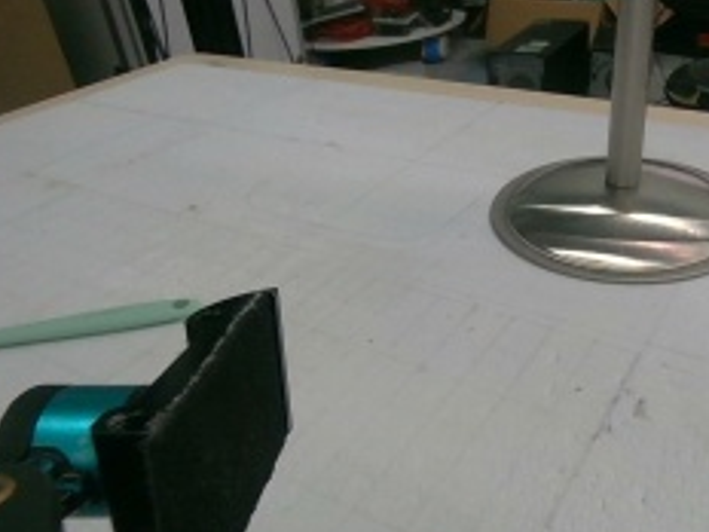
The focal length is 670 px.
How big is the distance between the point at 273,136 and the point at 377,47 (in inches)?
106.01

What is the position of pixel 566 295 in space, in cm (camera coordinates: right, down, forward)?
(10.0, 1.4, 30.3)

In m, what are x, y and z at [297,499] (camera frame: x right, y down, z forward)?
(-0.019, 0.080, 0.228)

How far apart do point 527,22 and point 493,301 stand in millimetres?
2633

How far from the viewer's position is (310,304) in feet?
1.08

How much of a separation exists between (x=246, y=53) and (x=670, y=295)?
1516 millimetres

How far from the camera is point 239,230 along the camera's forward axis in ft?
1.33

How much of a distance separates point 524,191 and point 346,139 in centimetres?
16.9

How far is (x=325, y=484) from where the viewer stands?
0.23m

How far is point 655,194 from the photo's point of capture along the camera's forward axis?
349 mm

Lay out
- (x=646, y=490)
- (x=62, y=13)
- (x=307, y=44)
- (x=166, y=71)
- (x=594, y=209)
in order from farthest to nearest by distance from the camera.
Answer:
(x=307, y=44), (x=62, y=13), (x=166, y=71), (x=594, y=209), (x=646, y=490)

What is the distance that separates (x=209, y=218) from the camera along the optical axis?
426 mm

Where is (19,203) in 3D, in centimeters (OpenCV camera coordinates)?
(-22.1, -4.1, 48.7)

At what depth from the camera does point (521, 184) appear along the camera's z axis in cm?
40.1

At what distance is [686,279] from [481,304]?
0.10m

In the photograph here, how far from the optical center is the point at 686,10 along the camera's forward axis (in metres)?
2.58

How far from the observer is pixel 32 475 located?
6.6 centimetres

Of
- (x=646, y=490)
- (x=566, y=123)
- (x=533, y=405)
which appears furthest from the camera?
(x=566, y=123)

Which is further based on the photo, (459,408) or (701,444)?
(459,408)

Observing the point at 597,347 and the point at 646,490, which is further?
the point at 597,347

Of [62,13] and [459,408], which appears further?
[62,13]

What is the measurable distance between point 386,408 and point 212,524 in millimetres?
187

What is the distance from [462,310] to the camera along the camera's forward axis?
1.004ft
